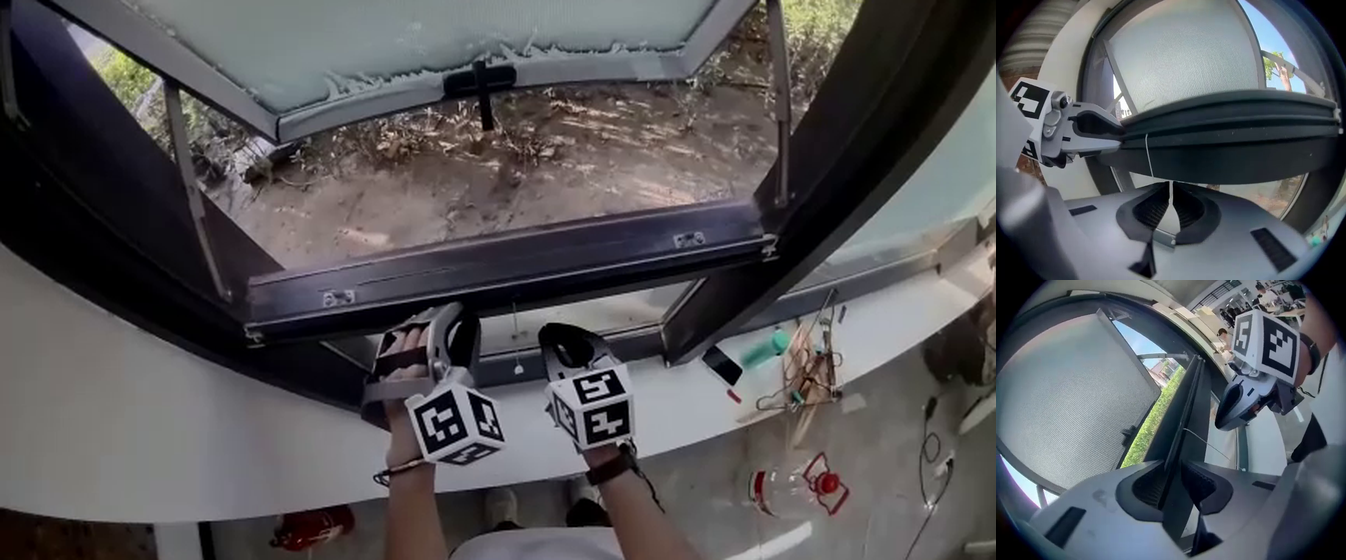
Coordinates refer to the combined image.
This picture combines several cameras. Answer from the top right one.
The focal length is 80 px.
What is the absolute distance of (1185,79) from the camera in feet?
1.153

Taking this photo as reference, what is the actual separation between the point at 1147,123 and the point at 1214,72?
0.403 meters

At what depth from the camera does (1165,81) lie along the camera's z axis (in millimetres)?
385

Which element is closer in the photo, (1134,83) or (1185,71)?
(1185,71)

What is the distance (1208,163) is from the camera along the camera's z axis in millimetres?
111

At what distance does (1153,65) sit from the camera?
347 millimetres

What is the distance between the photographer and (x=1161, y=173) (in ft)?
0.471

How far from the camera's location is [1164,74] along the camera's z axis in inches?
14.40

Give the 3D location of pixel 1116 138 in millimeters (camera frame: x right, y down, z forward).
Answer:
(-98, -3, 132)

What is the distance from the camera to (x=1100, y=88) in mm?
339

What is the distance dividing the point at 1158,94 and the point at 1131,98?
0.213 meters

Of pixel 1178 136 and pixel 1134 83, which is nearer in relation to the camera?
pixel 1178 136

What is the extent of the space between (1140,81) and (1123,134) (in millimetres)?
451

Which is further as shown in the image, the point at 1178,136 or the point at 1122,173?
the point at 1122,173

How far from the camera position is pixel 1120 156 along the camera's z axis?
7.53 inches

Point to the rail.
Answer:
(1231, 136)

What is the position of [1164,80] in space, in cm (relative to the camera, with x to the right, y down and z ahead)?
(-3.5, -31.9, 38.3)

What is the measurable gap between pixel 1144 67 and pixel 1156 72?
0.091 meters

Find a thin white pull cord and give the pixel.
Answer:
(1147, 156)
